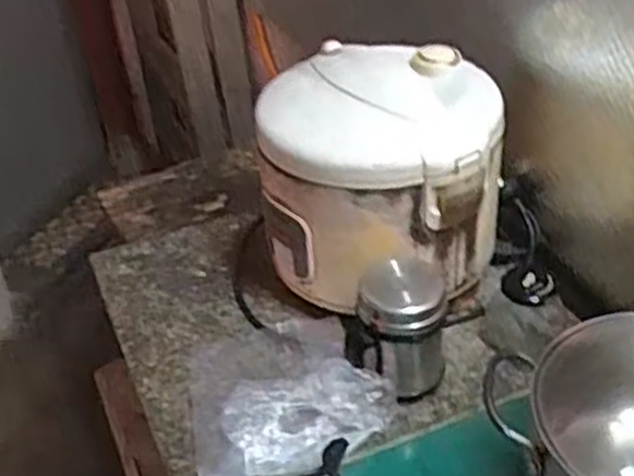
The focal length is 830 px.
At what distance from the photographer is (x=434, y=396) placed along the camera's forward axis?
850mm

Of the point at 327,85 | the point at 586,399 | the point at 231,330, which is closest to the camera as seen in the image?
the point at 586,399

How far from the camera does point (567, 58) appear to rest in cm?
89.8

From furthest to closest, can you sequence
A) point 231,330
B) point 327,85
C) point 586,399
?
1. point 231,330
2. point 327,85
3. point 586,399

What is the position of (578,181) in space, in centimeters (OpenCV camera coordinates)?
(29.7, -6.4, 92.9)

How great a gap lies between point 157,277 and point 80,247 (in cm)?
132.5

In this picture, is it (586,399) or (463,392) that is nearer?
(586,399)

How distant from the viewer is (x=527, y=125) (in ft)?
3.146

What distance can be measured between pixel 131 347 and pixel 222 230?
8.97 inches

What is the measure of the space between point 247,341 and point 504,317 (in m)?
0.285

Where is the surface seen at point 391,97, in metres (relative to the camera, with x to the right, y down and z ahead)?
(0.077, -0.145, 0.861)

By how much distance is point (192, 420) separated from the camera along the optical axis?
0.859 m

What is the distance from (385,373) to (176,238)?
41.1cm

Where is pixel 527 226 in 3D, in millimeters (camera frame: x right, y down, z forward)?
(255, -14, 996)

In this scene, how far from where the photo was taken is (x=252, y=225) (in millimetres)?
1099

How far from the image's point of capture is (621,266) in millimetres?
926

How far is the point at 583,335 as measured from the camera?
28.31 inches

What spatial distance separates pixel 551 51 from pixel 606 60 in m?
0.098

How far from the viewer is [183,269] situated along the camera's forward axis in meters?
1.068

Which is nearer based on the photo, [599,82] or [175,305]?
[599,82]

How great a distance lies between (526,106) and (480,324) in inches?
10.14

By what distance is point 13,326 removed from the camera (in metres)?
2.252

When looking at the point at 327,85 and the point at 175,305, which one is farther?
the point at 175,305
